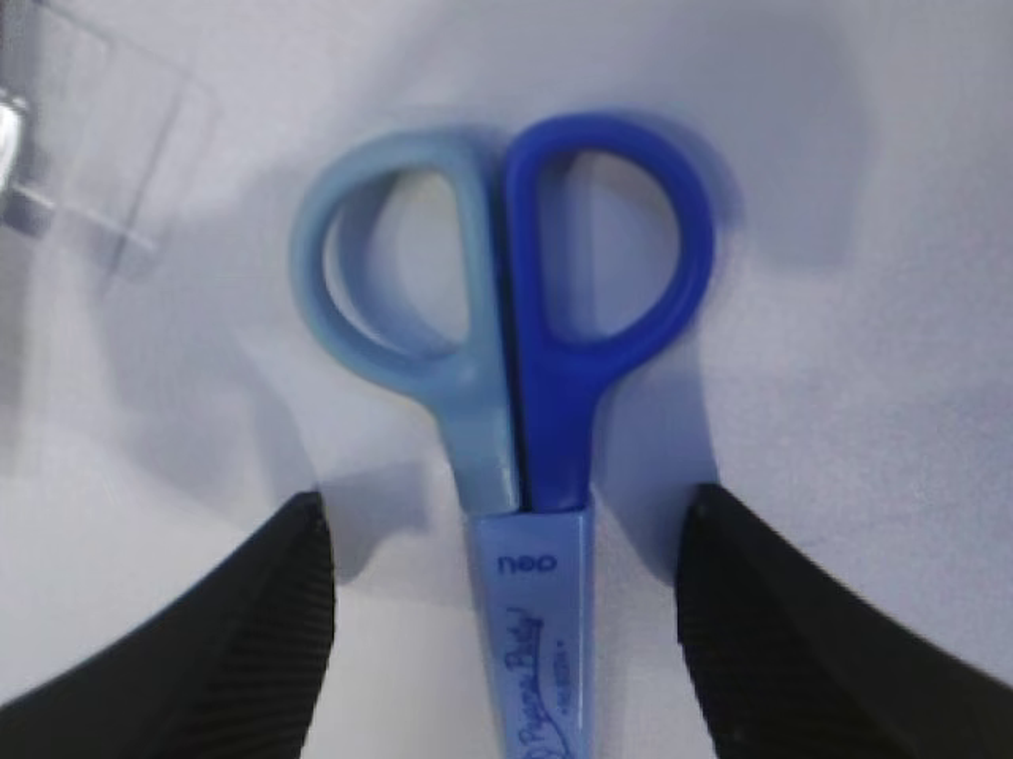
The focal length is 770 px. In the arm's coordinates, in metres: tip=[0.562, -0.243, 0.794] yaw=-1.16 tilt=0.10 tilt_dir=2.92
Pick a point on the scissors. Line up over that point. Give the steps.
Scissors: at (512, 399)
Spot straight below the gripper: (502, 511)
Offset right in the picture ≈ 0.001 m
Offset up in the picture ≈ 0.022 m
Picture right, in the arm's axes = (cos(yaw), sin(yaw)) = (cos(-1.16), sin(-1.16)) = (0.399, -0.917)
Picture up, in the arm's axes = (-sin(yaw), cos(yaw)) = (0.917, 0.399)
Move = offset right * picture right + offset up * picture up = 0.001 * (0.399, -0.917) + 0.022 * (0.917, 0.399) = (0.021, 0.008) m
New position = tip + move = (0.562, -0.243) + (0.021, 0.008) = (0.583, -0.235) m
Length of the move = sqrt(0.021^2 + 0.008^2) = 0.022 m
Lined up before moving (within 0.02 m)? 0.022 >= 0.02, so no
